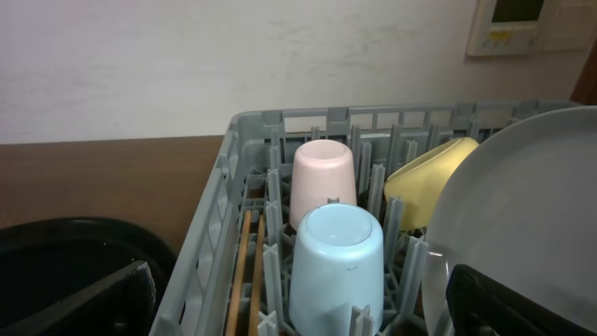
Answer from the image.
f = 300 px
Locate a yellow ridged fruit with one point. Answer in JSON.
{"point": null}
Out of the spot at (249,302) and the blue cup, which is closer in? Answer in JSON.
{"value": "blue cup"}
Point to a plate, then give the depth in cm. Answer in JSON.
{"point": [522, 205], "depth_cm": 19.9}
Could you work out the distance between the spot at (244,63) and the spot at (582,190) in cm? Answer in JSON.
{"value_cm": 50.6}
